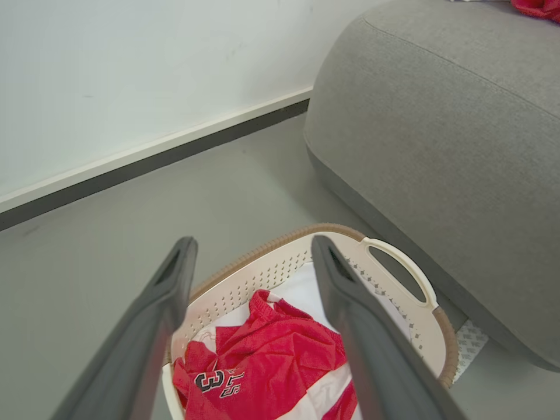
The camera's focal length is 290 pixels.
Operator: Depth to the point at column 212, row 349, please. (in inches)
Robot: Estimated at 14.0 in.
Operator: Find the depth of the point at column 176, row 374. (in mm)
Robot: Around 252 mm.
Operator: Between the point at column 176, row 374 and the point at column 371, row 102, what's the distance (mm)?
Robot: Close to 416 mm.
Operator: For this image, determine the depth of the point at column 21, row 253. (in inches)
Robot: Its depth is about 18.5 in.
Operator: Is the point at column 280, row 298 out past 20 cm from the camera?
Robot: yes
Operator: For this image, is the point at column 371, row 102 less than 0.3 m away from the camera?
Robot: no
